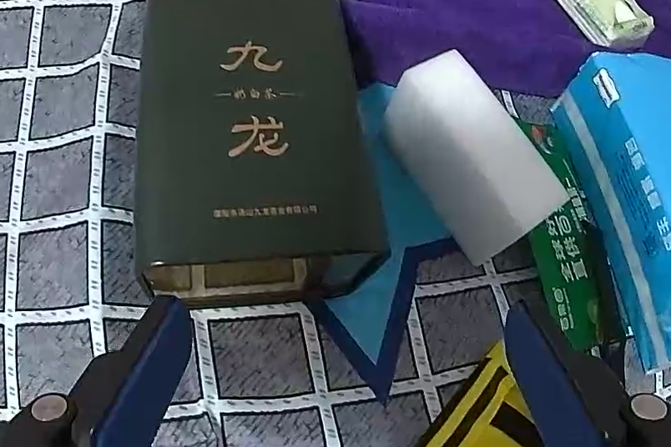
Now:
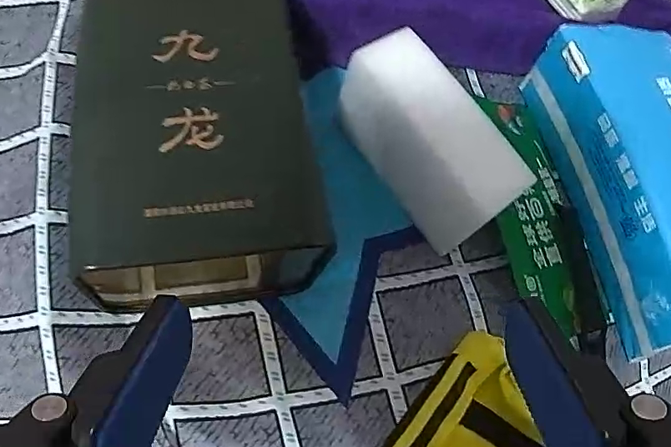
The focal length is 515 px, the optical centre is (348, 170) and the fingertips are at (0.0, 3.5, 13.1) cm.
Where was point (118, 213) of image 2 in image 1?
[189, 212]
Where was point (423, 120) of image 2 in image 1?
[465, 138]
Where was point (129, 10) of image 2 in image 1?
[196, 18]
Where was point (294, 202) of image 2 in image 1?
[348, 210]
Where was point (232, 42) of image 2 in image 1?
[294, 55]
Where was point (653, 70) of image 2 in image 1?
out of view
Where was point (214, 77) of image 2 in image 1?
[279, 88]
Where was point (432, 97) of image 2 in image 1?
[475, 117]
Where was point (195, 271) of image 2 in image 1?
[241, 272]
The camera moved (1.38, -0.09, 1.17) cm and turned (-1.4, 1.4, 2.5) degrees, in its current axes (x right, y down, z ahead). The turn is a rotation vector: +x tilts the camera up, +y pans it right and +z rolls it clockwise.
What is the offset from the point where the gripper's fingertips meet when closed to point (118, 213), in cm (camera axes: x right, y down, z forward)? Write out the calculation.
Same point in image 1: (189, 212)
Lens distortion: too large to triangulate
Depth by eye ≈ 13.4 cm
Right of the camera ≈ -6.4 cm
Down from the camera ≈ 1.2 cm
Offset = (right, down, depth) - fingertips = (-6.4, 1.2, 13.4) - (0.0, 3.5, 13.1) = (-6.4, -2.3, 0.3) cm
Would closing now pinch that exact spot? no
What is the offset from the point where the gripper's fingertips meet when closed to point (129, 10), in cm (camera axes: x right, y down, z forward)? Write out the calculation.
Same point in image 1: (196, 18)
Lens distortion: too large to triangulate
Depth by eye ≈ 16.5 cm
Right of the camera ≈ -7.8 cm
Down from the camera ≈ -5.7 cm
Offset = (right, down, depth) - fingertips = (-7.8, -5.7, 16.5) - (0.0, 3.5, 13.1) = (-7.8, -9.2, 3.4) cm
Would closing now pinch that exact spot? no
